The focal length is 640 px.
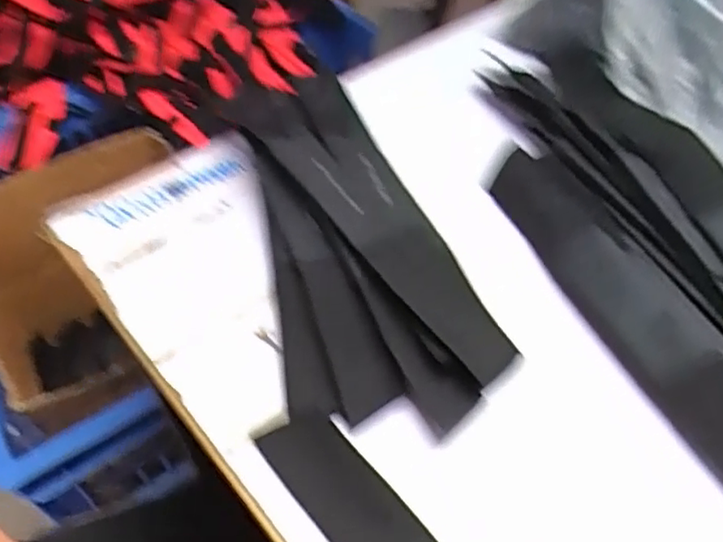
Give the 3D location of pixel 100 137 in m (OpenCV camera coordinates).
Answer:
(-0.413, -0.211, 1.006)

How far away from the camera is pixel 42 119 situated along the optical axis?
0.983 meters

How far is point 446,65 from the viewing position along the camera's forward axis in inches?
23.22

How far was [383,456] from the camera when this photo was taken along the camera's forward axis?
1.087ft

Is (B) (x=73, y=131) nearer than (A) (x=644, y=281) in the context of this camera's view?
No

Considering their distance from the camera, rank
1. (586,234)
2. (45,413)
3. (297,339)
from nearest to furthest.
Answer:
1. (297,339)
2. (586,234)
3. (45,413)

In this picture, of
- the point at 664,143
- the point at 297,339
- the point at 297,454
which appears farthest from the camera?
the point at 664,143

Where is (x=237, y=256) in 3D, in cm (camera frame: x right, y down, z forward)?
(-8.1, -0.9, 41.6)

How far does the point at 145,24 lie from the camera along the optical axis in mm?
953

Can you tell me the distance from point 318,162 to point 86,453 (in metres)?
0.421

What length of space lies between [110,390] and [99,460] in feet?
0.271

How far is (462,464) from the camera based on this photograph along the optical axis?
13.05 inches

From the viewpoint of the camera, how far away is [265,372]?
0.391 meters

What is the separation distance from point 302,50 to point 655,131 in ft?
2.331

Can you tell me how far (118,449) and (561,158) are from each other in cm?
52.6

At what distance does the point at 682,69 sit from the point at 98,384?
2.114 feet

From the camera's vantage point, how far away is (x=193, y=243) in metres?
0.427

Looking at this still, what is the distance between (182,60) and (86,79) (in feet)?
0.484

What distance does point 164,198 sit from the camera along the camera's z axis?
1.493 ft

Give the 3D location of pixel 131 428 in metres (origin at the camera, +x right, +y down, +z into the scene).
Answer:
(-0.232, 0.159, 0.643)

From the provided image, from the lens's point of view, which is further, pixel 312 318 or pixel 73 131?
pixel 73 131

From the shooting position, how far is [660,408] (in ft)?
1.140

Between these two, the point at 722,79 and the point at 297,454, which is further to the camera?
the point at 722,79
